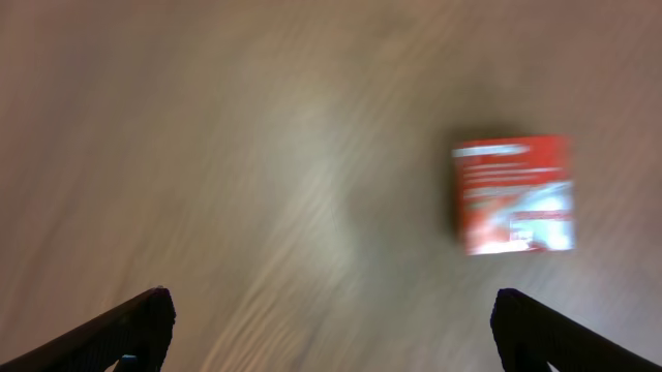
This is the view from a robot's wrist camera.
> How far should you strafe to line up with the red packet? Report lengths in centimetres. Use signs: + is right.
13.8
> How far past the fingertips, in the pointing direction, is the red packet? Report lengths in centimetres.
15.4
